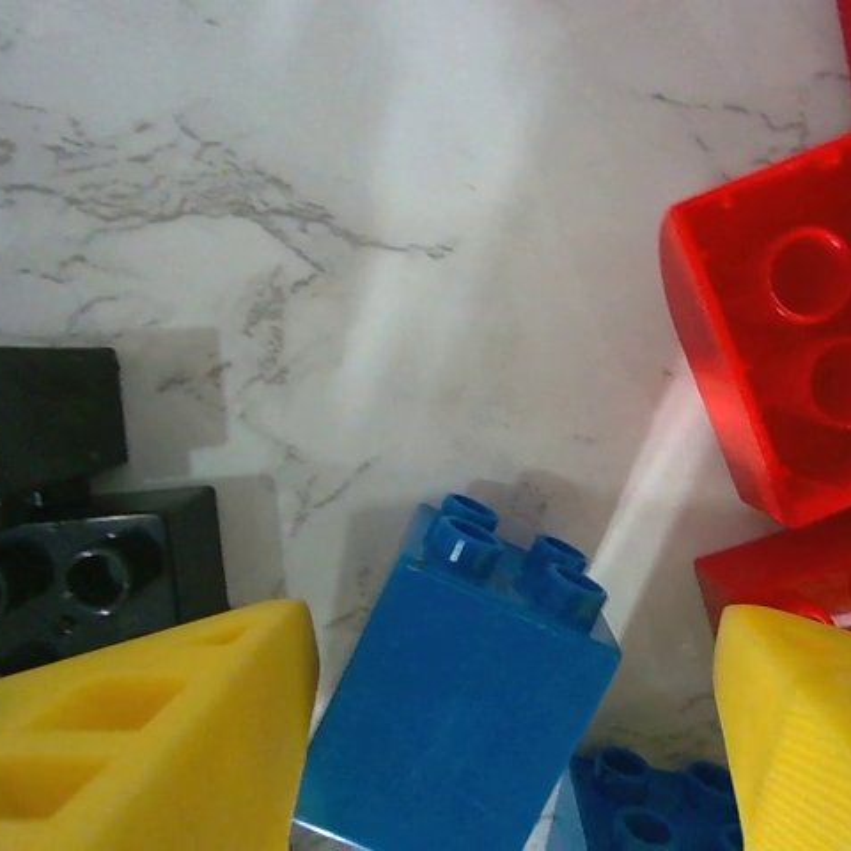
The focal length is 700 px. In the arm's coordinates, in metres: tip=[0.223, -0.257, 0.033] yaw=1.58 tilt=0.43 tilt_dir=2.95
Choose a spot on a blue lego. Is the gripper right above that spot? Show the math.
Blue lego: at (461, 711)
Spot straight below the gripper: (517, 638)
Offset right in the picture ≈ -0.008 m
Offset up in the picture ≈ -0.006 m
Picture right, in the arm's axes = (cos(yaw), sin(yaw)) = (cos(1.58), sin(1.58)) = (-0.009, 1.000)
Picture up, in the arm's axes = (-sin(yaw), cos(yaw)) = (-1.000, -0.009)
Move = offset right × picture right + offset up × picture up = -0.008 × (-0.009, 1.000) + (-0.006) × (-1.000, -0.009) = (0.006, -0.008) m
New position = tip + move = (0.223, -0.257) + (0.006, -0.008) = (0.229, -0.265) m
Distance to move = √(0.006² + (-0.008)²) = 0.010 m
Lined up (within 0.02 m)? 0.010 < 0.02, so yes
